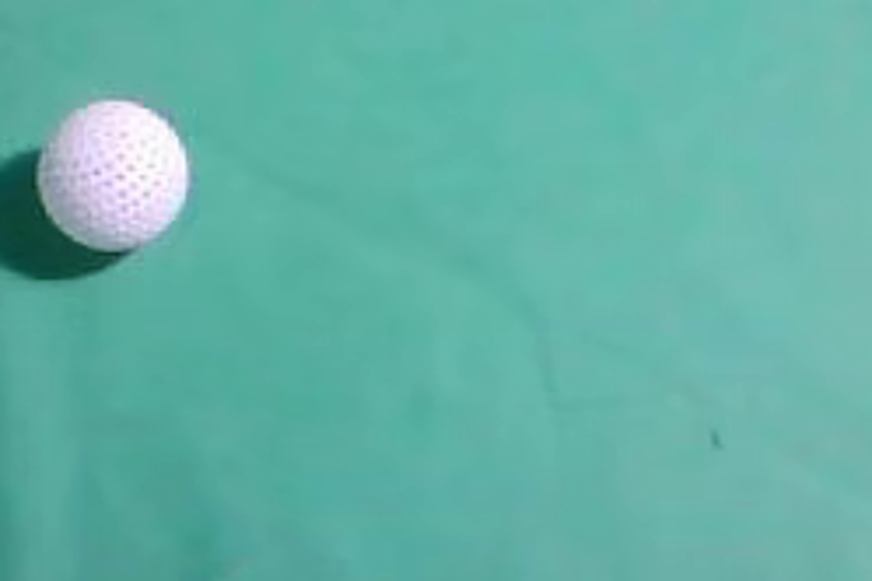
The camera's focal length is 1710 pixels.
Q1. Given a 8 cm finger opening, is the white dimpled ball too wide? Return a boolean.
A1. false

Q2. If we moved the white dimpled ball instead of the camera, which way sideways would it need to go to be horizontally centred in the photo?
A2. right

